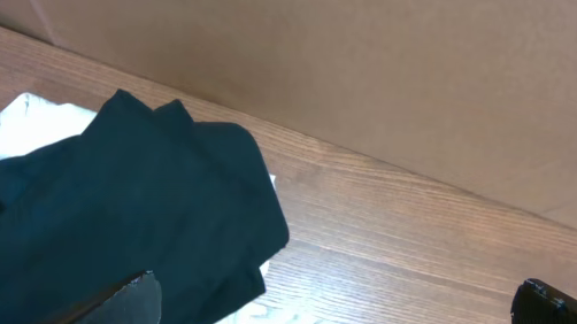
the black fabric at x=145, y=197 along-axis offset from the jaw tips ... 17cm
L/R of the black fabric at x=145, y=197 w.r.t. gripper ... Left
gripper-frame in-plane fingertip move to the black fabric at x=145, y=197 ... 15cm left, 8cm down
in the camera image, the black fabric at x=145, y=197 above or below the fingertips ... Above
